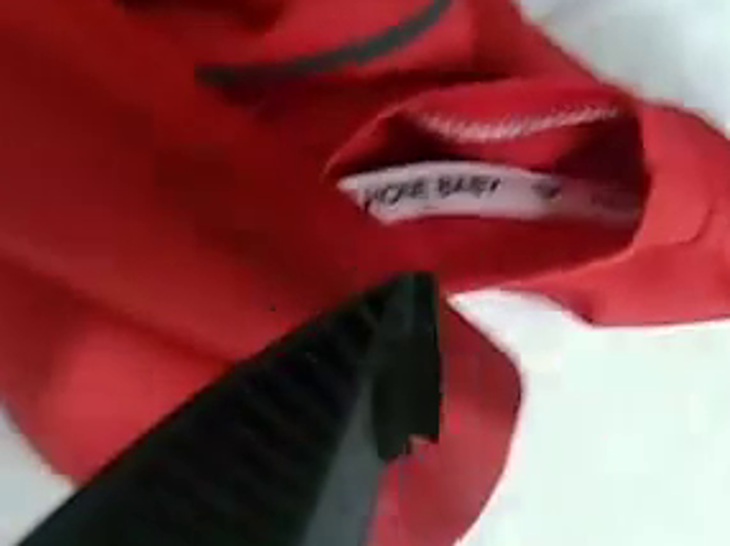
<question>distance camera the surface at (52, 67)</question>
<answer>About 20.8 cm</answer>
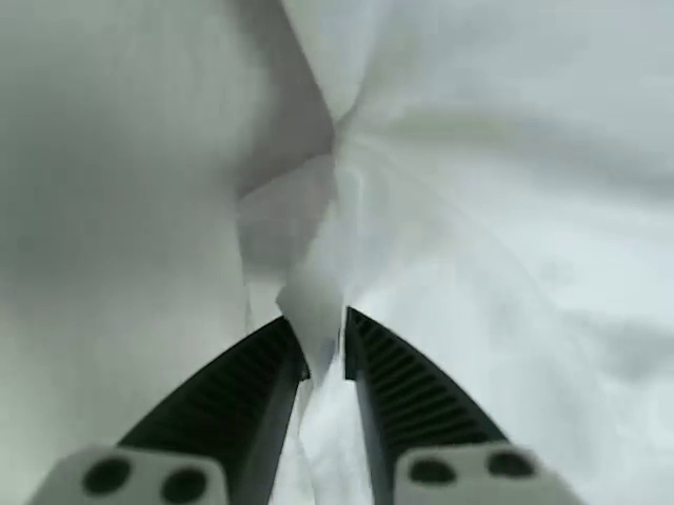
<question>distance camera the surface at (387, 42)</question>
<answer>About 12.2 cm</answer>
